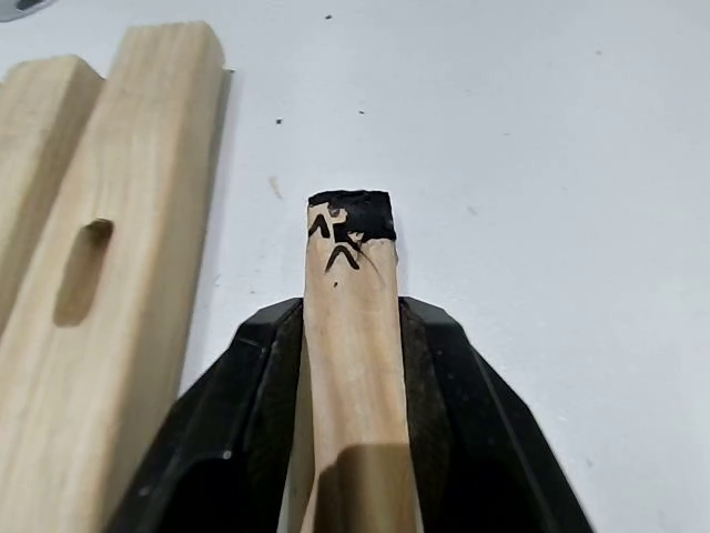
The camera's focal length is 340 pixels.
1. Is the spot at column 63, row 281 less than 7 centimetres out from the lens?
No
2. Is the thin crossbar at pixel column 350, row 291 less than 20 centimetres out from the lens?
Yes
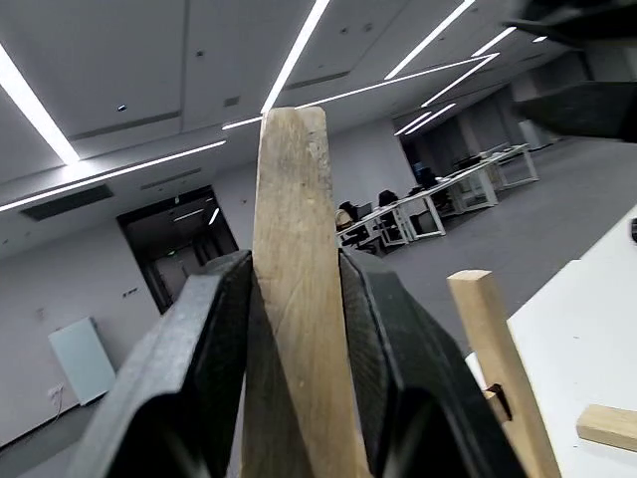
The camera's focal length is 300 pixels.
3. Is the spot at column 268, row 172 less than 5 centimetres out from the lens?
No
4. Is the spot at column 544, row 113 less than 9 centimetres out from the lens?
No
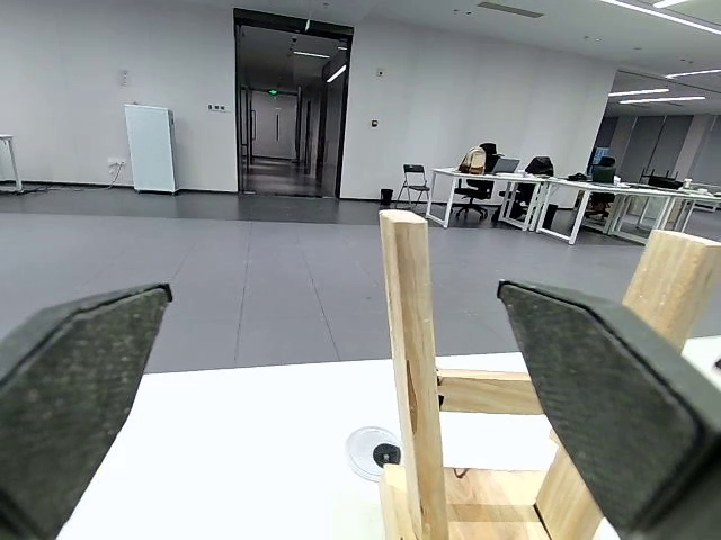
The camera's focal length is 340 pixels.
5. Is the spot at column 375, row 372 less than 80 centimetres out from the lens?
Yes
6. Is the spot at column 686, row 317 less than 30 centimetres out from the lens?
Yes
